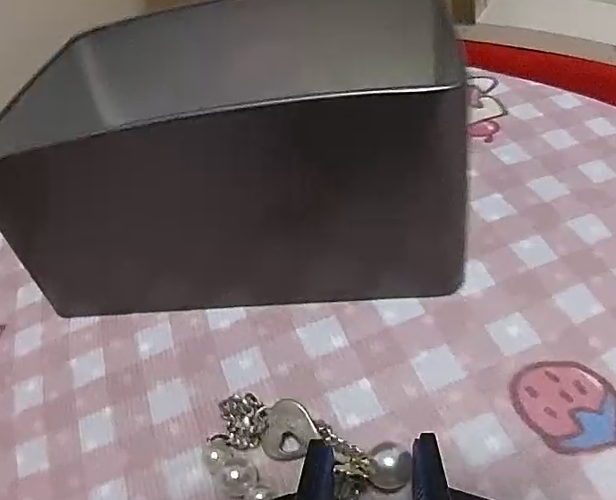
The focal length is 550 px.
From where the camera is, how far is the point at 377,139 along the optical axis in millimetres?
125

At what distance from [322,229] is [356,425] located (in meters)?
0.052

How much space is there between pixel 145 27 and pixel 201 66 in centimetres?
2.9

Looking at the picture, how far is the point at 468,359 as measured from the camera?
0.468 feet

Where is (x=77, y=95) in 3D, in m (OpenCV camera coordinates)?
(-0.093, -0.064, 0.203)

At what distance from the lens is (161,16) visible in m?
0.197

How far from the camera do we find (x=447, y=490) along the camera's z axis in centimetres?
9.1

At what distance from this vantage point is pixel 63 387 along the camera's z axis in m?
0.161

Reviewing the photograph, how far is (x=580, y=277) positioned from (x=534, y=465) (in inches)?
2.59

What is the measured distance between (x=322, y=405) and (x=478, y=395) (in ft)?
0.135

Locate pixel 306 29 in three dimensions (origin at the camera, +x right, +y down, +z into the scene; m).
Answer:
(-0.002, -0.084, 0.198)

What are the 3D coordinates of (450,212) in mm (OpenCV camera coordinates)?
(36, -10, 139)

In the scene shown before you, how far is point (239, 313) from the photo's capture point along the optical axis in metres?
0.170

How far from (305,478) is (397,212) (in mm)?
70

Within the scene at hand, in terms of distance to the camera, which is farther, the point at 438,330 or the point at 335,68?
the point at 335,68

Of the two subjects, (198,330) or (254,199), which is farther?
(198,330)

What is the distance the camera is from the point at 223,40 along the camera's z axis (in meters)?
0.204

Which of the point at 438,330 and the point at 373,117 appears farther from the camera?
the point at 438,330

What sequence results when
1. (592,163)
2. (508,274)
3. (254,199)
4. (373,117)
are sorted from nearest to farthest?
(373,117) → (254,199) → (508,274) → (592,163)

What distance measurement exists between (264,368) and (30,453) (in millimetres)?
78

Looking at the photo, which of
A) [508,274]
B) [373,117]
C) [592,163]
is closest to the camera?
[373,117]

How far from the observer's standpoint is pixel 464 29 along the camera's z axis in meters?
1.078

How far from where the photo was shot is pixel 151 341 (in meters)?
0.168
